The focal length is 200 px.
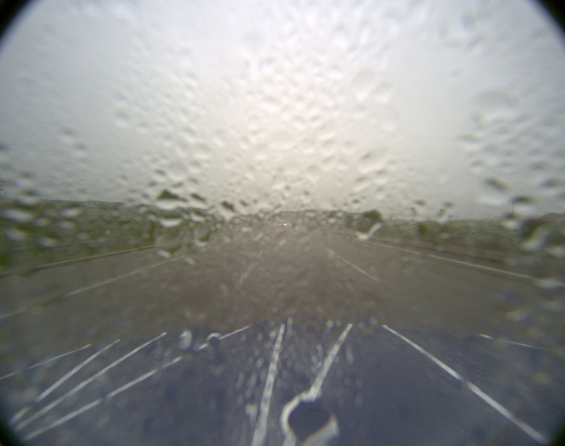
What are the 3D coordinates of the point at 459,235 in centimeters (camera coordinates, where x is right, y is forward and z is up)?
(780, 881, -44)

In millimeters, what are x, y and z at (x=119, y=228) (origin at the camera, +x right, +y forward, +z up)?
(-15292, 18472, -334)

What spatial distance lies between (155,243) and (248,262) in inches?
526

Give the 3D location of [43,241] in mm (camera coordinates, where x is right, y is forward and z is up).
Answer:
(-14230, 11772, -961)

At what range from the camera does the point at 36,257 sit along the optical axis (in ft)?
34.4

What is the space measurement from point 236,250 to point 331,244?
6579 mm

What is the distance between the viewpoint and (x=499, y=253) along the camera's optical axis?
6.76 metres

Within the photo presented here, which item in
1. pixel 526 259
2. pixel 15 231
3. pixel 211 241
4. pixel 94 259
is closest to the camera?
pixel 526 259

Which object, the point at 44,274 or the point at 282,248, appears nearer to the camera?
the point at 44,274

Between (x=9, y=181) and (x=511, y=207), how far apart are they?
66022 mm

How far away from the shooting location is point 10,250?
9.96 metres

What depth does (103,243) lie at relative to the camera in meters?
12.5

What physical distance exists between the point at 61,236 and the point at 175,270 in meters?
11.8

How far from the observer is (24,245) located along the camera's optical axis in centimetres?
1076

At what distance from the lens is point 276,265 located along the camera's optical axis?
7749 mm

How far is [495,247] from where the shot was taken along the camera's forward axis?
692 centimetres

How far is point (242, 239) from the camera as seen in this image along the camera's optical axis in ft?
70.9

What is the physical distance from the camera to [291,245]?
14007 millimetres

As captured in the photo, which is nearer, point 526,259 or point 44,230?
point 526,259

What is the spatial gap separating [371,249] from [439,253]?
10.0 ft

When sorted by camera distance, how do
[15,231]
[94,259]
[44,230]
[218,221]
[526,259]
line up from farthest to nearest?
[218,221], [44,230], [15,231], [94,259], [526,259]

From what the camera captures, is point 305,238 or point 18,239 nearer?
point 18,239

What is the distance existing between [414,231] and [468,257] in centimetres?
405
